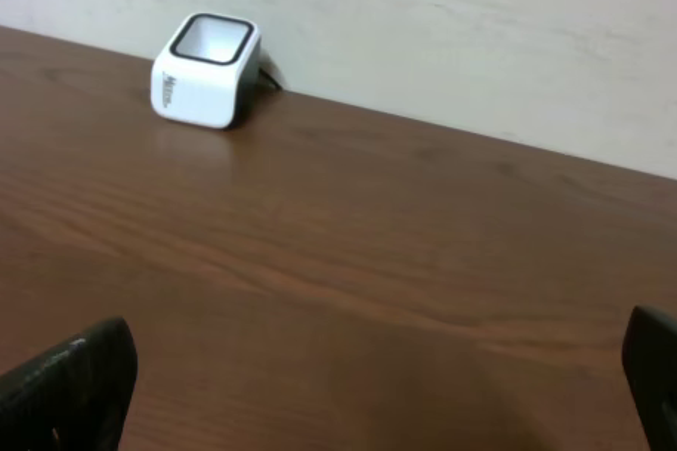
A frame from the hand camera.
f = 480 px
Prompt: Distance from the end of the fingers to the small white scanner, please. Give it in centimetres. Round it.
Response: About 45 centimeters.

